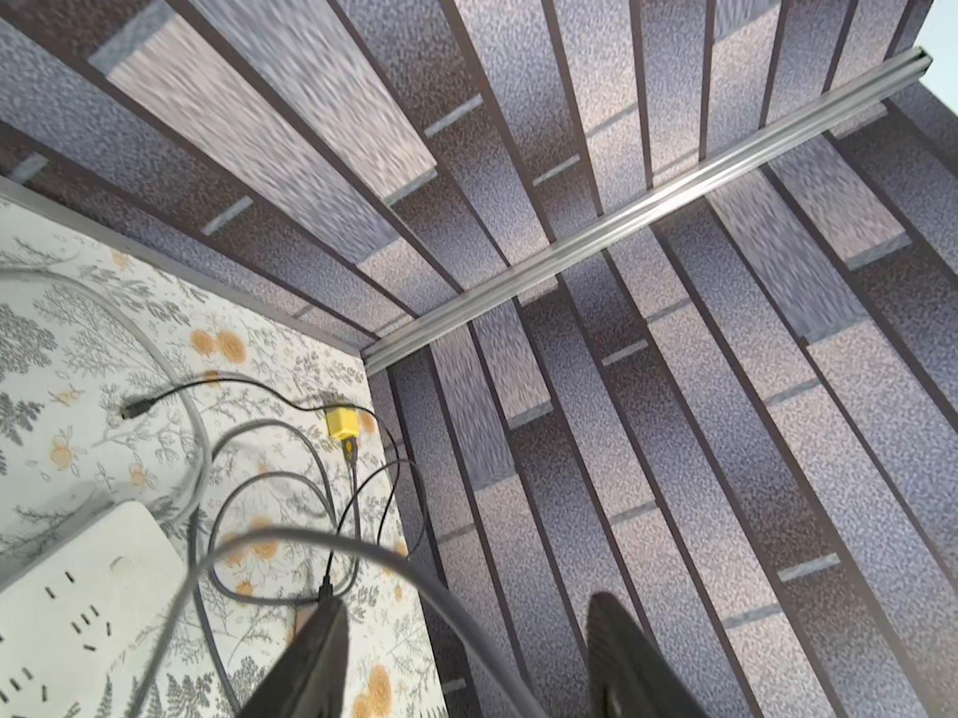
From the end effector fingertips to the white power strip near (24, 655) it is 31 centimetres.
